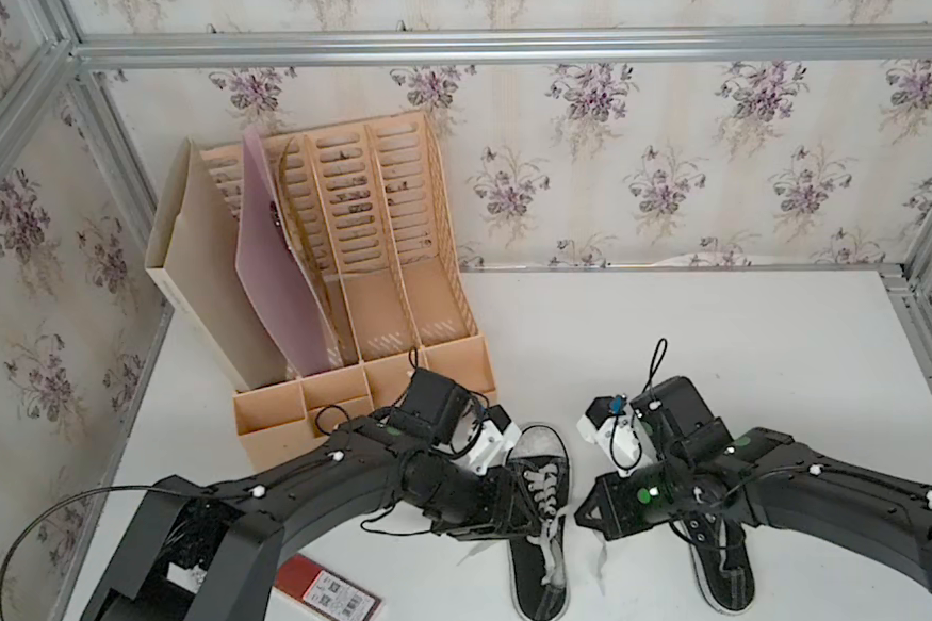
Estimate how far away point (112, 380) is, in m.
1.09
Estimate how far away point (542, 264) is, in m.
1.27
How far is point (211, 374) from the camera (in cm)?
94.3
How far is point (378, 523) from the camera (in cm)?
76.1
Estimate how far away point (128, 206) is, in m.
1.12
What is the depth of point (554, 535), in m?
0.88
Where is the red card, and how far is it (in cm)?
(311, 584), 88.9 cm
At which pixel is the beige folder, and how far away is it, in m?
(192, 254), 0.877 m
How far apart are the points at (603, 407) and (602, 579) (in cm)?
21.5
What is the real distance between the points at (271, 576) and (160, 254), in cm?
47.7
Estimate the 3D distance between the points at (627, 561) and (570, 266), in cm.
52.6
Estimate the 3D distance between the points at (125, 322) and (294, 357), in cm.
33.5
